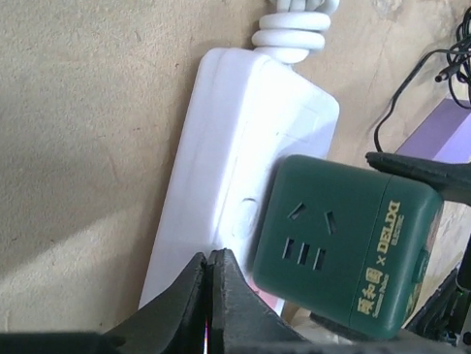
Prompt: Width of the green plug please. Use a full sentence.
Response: To grasp the green plug, the gripper must open about 5.6 cm.

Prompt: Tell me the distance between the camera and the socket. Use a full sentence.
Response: The estimated depth of the socket from the camera is 14.7 cm.

